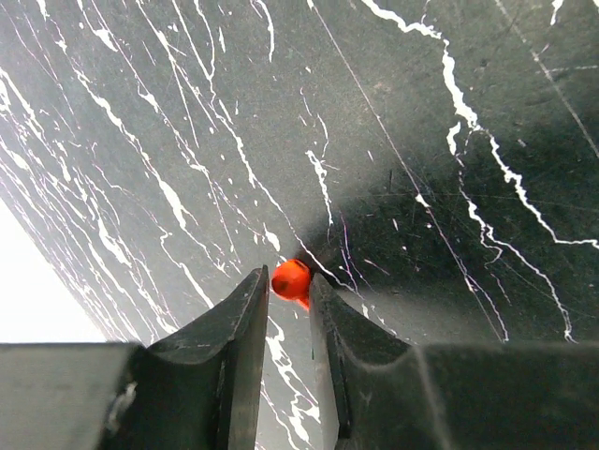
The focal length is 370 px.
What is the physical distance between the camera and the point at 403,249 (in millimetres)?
117

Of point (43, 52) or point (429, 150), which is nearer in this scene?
point (429, 150)

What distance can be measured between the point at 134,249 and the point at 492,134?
0.242 meters

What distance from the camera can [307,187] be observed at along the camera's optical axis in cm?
12.9

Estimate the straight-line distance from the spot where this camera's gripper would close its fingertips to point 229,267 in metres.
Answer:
0.051

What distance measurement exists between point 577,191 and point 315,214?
0.250ft

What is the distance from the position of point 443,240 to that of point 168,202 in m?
0.143

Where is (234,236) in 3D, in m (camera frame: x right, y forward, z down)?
(-0.027, 0.174, 0.004)

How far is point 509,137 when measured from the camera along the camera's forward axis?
8.3cm

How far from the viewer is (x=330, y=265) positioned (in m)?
0.142

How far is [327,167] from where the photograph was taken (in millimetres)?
120

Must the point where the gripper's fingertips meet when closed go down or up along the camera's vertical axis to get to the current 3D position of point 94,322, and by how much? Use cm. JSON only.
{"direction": "down", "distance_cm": 10.6}

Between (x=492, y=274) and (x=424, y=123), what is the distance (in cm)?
4.6

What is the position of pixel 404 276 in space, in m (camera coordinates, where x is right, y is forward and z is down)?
(0.037, 0.122, 0.016)

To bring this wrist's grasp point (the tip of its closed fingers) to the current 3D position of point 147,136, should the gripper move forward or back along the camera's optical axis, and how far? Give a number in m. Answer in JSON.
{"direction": "forward", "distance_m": 0.029}

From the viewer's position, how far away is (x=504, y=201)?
9.1 centimetres

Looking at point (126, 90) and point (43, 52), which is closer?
point (126, 90)

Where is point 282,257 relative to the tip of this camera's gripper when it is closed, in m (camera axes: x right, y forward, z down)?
(-0.003, 0.009, -0.006)

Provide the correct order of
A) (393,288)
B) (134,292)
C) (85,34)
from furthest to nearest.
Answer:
(134,292), (85,34), (393,288)

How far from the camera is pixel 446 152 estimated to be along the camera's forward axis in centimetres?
9.4

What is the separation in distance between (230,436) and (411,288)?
7.5 cm

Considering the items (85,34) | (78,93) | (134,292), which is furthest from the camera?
(134,292)

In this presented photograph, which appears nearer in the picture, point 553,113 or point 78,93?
point 553,113

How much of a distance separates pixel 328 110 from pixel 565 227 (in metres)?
0.068

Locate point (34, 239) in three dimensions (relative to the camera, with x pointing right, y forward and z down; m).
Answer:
(-0.326, 0.459, 0.015)

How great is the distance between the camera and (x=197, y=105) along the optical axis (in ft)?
0.475

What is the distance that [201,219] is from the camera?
18.4cm
